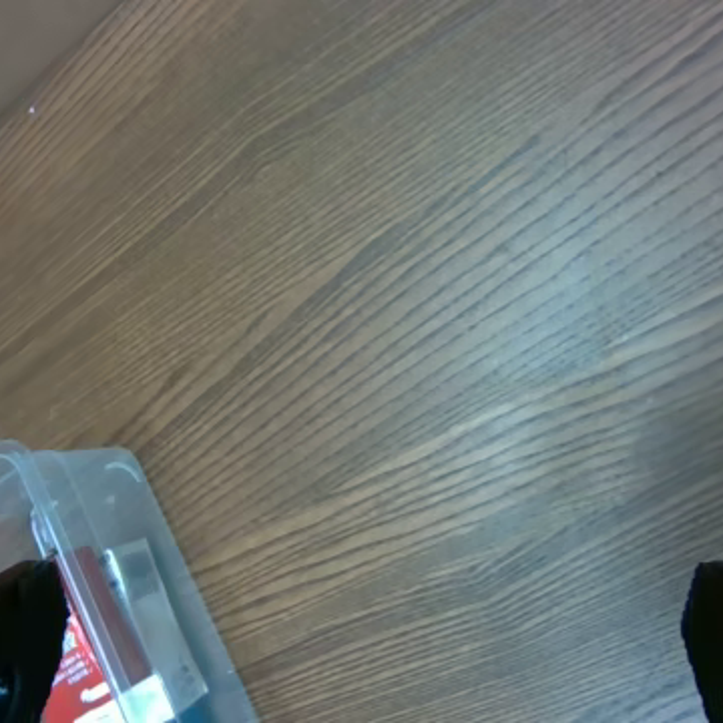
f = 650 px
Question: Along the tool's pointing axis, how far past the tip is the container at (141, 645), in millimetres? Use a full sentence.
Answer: For the fingertips to be even with the container at (141, 645), the arm must advance 196 mm.

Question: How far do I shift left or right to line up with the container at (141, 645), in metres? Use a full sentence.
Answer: Centering the tool tip on the container at (141, 645) calls for a sideways translation of 0.129 m left.

